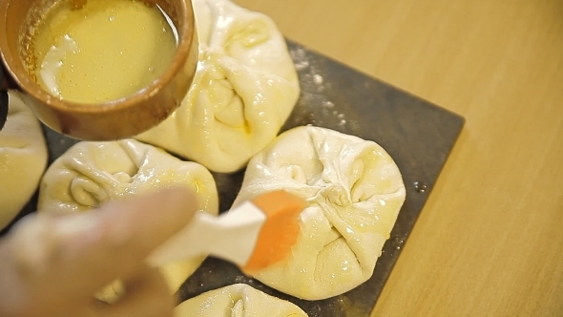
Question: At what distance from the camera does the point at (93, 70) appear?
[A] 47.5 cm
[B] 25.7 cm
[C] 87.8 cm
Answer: [A]

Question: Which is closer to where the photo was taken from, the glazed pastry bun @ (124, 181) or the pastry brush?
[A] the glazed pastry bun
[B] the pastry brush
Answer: [B]

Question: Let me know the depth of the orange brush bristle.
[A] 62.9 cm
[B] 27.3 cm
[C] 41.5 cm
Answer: [C]

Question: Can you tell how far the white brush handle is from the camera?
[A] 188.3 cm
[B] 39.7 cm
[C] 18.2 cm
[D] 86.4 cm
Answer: [B]

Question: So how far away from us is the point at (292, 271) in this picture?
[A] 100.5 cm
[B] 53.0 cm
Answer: [B]

